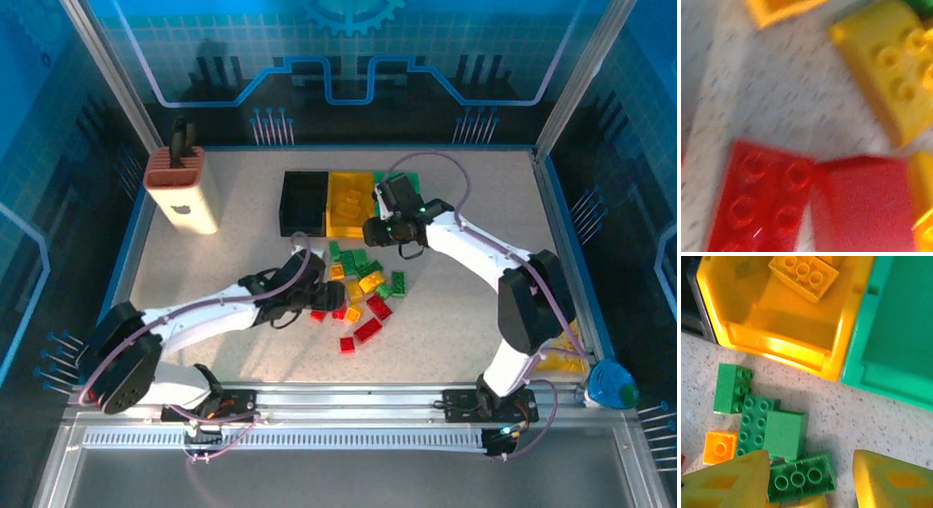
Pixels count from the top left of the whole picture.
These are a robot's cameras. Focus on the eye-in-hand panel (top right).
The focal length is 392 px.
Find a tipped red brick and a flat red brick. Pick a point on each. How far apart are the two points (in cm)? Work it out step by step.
Tipped red brick: pixel (865, 217), depth ≈ 13.8 cm
Flat red brick: pixel (749, 242), depth ≈ 13.5 cm
Offset across the image ≈ 4.1 cm
Depth offset = 13.8 - 13.5 = 0.3 cm
Straight-line distance = √(offset across the image² + depth offset²) = √(4.1² + 0.3²) = 4.1 cm
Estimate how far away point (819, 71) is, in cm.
17.3
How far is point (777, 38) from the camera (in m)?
0.169
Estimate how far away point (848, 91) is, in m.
0.176
